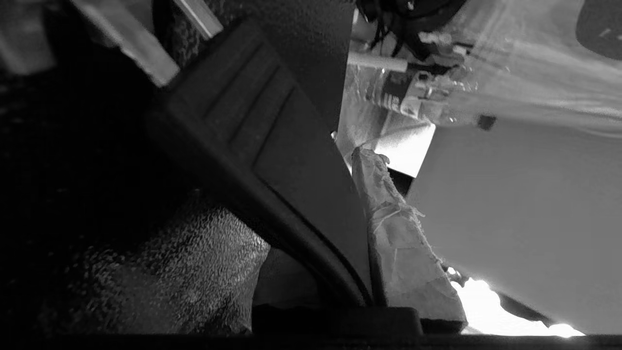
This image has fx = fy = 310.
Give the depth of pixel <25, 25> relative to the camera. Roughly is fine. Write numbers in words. eleven centimetres
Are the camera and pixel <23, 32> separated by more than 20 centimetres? no
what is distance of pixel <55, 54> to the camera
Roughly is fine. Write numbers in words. twelve centimetres
